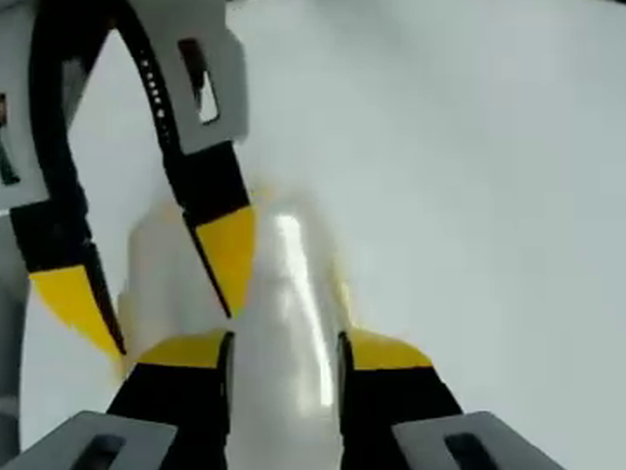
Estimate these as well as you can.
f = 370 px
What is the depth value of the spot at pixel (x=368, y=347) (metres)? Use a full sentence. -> Measured from the camera, the spot at pixel (x=368, y=347) is 0.10 metres away.
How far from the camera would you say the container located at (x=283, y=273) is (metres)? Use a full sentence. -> Relative to the camera, the container located at (x=283, y=273) sits at a depth of 0.25 metres.
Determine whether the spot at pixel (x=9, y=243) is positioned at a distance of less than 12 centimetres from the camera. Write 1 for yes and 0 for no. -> 0
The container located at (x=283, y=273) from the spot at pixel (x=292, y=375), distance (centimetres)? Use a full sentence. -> The spot at pixel (x=292, y=375) lies at a distance from the container located at (x=283, y=273) of about 7 centimetres.
